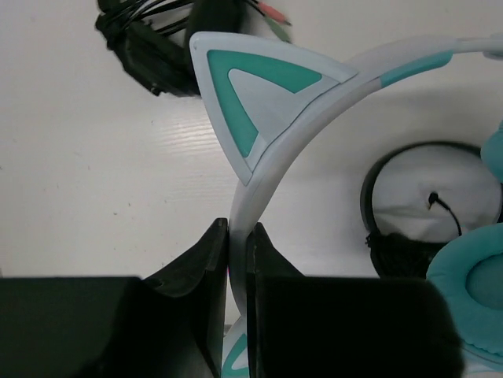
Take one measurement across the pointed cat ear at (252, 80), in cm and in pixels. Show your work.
Actual size ≈ 4.1 cm
Endpoints: (204, 32), (293, 121)
Apparent size = √((293 − 204)² + (121 − 32)²) = 126 px
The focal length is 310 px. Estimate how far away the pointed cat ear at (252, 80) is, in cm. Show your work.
Depth = focal length × actual size / apparent size = 310 × 4.1 / 126 = 10.1 cm
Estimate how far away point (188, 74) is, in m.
0.292
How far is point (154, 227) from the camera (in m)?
0.400
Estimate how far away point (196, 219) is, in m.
0.386
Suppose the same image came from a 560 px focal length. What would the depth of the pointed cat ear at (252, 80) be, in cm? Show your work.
Depth = focal length × actual size / apparent size = 560 × 4.1 / 126 = 18.2 cm
